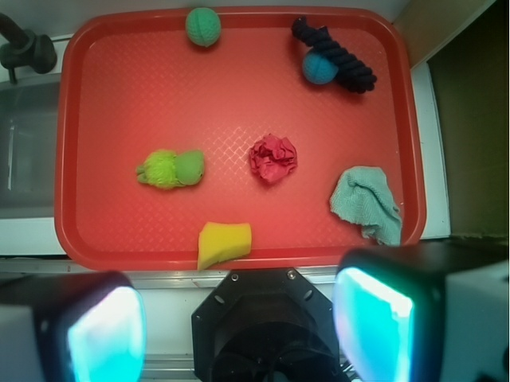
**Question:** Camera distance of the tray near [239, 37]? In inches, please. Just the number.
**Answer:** 12.4

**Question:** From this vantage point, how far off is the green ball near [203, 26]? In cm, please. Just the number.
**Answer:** 29.0

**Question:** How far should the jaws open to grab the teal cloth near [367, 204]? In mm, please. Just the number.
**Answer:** 71

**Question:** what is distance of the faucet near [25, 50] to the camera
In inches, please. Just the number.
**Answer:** 11.0

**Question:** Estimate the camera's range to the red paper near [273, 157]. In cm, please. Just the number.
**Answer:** 26.2

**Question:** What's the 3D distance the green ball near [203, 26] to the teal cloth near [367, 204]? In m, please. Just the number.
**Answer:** 0.269

